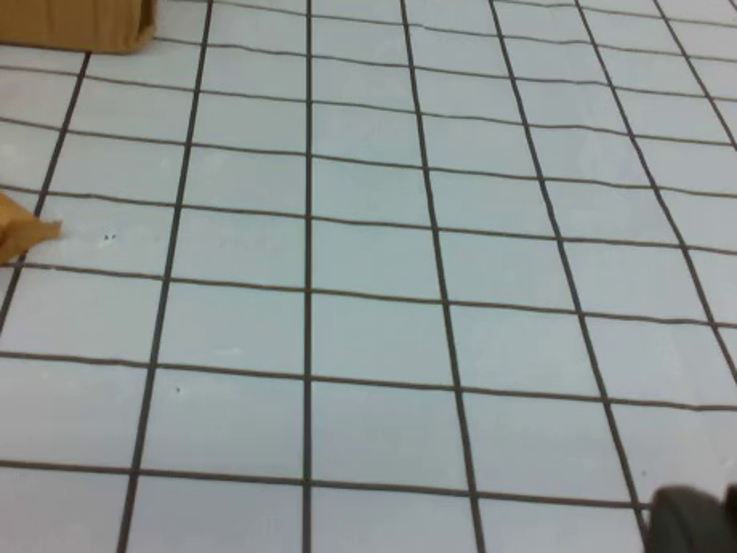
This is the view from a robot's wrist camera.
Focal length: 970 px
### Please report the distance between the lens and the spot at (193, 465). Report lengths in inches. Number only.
11.0

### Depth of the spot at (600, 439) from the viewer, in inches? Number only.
12.4

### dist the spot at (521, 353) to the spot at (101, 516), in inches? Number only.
6.0

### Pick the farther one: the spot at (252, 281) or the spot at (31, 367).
spot at (252, 281)

